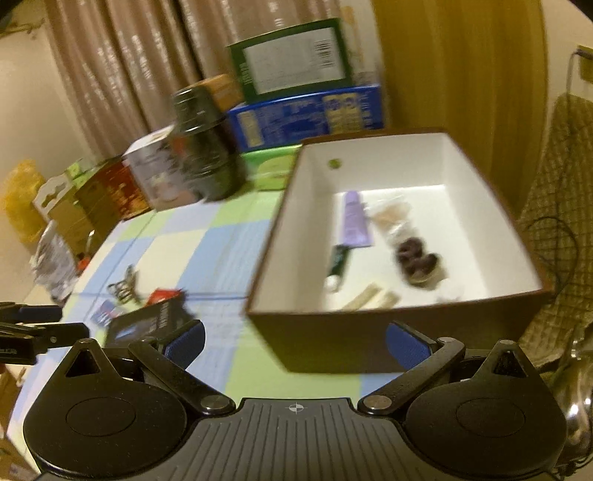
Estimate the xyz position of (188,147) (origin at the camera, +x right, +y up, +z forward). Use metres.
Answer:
(-0.223, 0.229, 0.523)

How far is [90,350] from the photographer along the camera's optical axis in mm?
67

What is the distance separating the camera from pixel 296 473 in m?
0.037

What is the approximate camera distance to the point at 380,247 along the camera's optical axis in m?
0.384

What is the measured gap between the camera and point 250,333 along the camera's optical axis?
0.335 meters

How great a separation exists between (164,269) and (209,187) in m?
0.208

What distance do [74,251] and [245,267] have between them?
4.125 ft

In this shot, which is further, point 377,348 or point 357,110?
point 357,110

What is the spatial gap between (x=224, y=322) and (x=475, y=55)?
0.788 m

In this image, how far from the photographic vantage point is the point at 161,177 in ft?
1.920

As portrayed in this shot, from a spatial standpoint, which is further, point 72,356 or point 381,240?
point 381,240

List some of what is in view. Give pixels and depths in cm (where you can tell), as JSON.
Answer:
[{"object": "green tube", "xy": [338, 265], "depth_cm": 37.1}, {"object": "red packet", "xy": [162, 296]}, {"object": "purple tube", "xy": [355, 218], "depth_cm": 41.4}, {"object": "black flat box", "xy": [148, 324], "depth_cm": 32.6}]

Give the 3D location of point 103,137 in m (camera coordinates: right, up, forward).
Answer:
(-1.408, 0.869, 1.541)

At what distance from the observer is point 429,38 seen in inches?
16.99

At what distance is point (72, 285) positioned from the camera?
937 millimetres

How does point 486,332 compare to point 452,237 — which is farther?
point 452,237

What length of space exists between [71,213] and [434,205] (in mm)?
1434

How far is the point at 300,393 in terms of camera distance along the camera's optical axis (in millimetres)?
263
